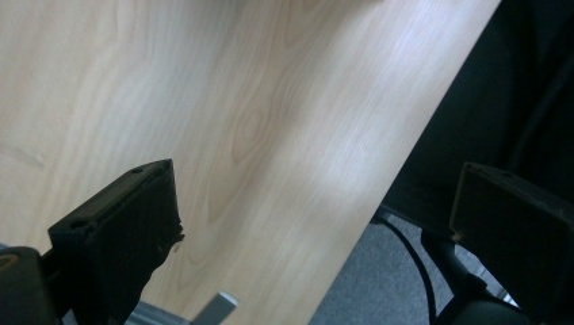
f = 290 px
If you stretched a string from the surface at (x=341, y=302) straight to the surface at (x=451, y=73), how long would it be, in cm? 85.2 cm
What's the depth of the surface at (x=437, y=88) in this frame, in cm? 22.6 cm
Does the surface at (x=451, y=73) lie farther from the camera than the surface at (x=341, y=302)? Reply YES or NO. NO
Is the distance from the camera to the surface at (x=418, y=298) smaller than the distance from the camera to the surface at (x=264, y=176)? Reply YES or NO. NO
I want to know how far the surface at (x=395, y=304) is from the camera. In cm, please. 91.2 cm
